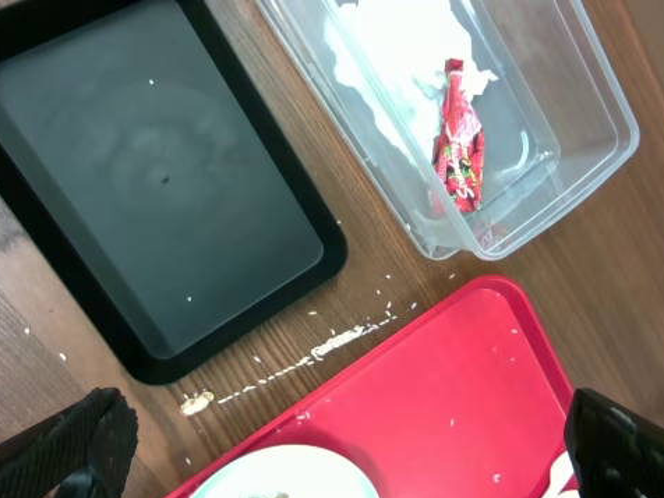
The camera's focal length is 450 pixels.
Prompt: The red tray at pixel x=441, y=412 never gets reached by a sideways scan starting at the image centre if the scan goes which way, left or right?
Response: Left

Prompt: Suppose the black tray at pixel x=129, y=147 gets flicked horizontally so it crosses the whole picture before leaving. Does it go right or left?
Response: Right

